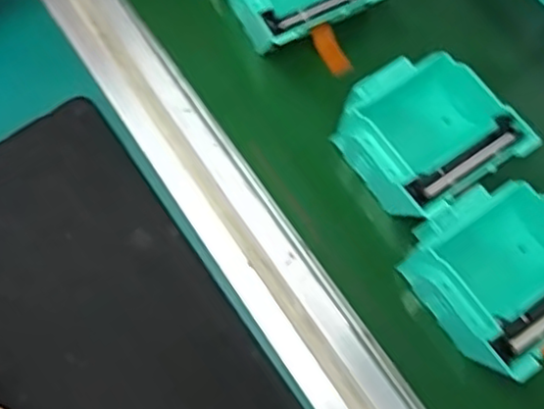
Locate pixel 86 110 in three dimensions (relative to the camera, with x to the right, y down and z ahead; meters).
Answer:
(-0.101, -0.051, 0.359)

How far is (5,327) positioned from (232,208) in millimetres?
127

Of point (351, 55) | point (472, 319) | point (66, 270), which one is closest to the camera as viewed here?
point (472, 319)

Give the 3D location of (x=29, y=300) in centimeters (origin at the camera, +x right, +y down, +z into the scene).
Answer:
(-12.0, 4.8, 32.9)

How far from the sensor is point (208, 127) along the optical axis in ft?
1.214

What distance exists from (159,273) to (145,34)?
15.7 cm

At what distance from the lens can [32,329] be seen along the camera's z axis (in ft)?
1.067

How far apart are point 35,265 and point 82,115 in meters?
0.085

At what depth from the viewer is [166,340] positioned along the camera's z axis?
1.058ft

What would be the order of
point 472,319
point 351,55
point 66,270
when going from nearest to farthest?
point 472,319 < point 66,270 < point 351,55

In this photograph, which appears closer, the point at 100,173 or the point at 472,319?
the point at 472,319

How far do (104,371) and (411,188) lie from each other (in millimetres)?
173

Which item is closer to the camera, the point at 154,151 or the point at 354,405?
the point at 354,405

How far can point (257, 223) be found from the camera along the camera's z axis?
0.347m

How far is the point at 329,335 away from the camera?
332 mm

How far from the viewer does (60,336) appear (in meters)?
0.324

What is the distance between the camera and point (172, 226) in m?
0.336

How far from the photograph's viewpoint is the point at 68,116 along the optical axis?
0.360m

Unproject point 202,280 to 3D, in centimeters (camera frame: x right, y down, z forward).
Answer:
(-3.5, 3.7, 33.0)

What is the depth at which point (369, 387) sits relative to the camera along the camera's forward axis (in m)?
0.325

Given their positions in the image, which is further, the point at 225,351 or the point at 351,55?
the point at 351,55

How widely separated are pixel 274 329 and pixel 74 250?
109 millimetres

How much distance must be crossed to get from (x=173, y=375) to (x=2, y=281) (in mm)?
99
